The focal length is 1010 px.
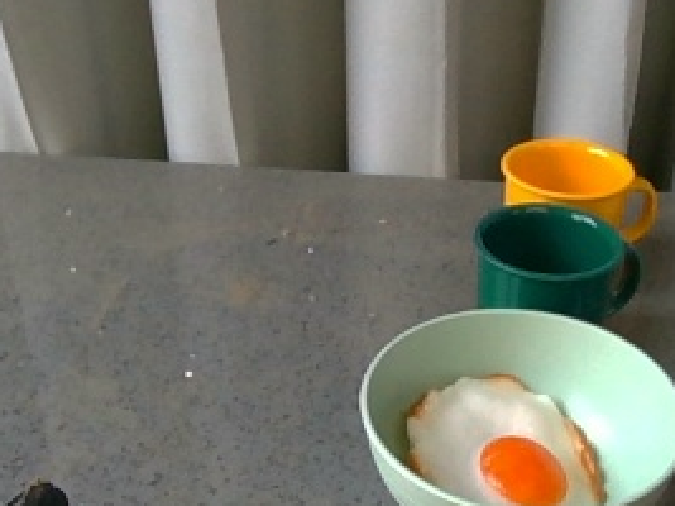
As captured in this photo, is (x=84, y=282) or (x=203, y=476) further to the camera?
(x=84, y=282)

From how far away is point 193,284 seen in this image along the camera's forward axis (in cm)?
59.1

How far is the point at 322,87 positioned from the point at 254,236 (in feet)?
0.476

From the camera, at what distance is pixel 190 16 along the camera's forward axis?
66.6 cm

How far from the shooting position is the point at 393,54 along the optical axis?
668 mm

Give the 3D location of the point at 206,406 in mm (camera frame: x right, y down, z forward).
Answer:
(-63, 75, 490)

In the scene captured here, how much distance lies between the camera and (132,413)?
48.7 cm

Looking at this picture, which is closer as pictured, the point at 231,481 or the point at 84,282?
the point at 231,481

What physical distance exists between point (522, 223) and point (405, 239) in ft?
0.395

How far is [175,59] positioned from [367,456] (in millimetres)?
349

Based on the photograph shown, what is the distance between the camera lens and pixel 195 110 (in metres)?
0.715

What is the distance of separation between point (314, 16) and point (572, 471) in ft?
1.277

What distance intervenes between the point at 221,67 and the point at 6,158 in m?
0.185

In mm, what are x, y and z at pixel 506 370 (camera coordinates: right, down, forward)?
(79, 55, 465)

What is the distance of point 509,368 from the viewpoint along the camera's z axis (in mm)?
465

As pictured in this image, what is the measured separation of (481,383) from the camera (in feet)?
1.499

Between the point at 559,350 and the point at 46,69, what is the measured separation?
0.426 m

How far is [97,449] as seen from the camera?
18.21 inches

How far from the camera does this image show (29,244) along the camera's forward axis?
25.04 inches

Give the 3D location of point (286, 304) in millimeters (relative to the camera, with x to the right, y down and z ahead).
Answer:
(-28, 30, 570)
